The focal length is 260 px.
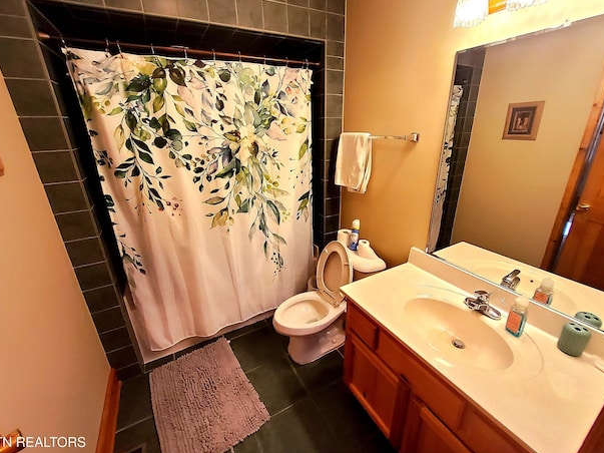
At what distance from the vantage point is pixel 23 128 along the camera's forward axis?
1167mm

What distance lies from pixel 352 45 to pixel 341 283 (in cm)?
153

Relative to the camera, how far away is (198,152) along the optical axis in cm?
154

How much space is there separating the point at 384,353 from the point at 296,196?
3.86 feet

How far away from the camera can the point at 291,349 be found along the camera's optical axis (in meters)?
1.80

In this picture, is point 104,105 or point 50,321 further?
point 104,105

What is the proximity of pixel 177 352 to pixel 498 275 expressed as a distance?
80.4 inches

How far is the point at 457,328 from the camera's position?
3.83ft

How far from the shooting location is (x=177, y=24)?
4.51 ft

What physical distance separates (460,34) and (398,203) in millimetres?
845

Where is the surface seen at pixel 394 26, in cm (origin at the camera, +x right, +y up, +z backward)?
(49, 106, -139)

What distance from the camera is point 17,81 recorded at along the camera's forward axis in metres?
1.12

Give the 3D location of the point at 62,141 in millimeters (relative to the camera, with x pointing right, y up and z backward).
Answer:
(-1116, 396, -1240)

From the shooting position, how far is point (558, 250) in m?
0.99

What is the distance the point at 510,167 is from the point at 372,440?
4.74ft

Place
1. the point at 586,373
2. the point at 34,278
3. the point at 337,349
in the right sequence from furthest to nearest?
the point at 337,349 → the point at 34,278 → the point at 586,373

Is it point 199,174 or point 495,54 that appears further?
point 199,174

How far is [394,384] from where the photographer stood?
1.11m

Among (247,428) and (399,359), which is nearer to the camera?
(399,359)

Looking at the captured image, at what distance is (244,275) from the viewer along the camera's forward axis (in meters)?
1.95

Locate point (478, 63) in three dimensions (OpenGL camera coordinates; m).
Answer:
(0.76, 0.70, -1.12)

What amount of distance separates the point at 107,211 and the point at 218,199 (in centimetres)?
61

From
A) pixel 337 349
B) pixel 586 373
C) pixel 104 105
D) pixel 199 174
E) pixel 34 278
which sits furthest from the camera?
pixel 337 349
